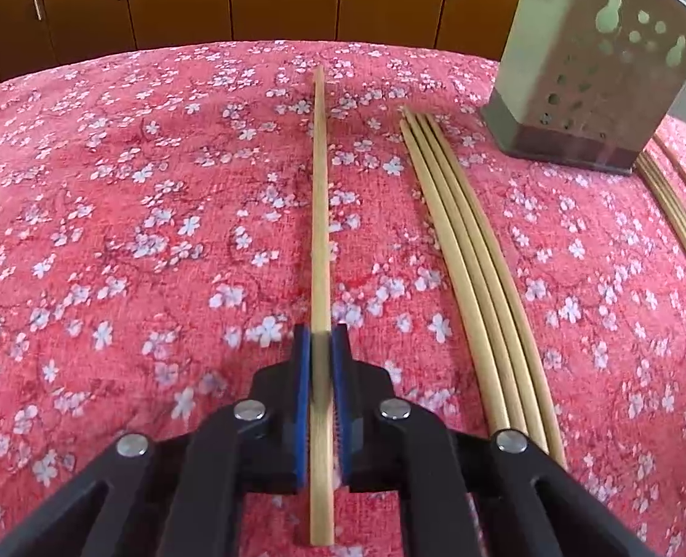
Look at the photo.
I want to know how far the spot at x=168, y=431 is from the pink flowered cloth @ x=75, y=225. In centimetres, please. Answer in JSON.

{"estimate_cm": 11.1}

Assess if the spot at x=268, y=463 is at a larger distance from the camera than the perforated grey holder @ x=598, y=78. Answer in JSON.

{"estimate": false}

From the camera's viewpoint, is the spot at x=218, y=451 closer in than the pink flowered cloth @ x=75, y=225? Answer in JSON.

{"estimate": true}

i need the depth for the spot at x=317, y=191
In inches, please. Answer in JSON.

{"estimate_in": 6.6}

